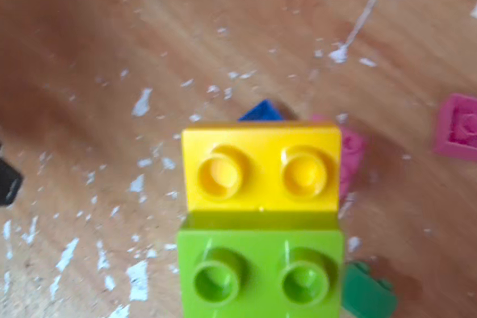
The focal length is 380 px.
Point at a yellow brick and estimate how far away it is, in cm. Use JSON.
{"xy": [255, 166], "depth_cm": 7.9}
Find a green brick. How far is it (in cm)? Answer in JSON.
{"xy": [259, 263], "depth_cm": 7.6}
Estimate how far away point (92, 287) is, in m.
0.24
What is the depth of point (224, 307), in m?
0.08
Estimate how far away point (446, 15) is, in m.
0.28
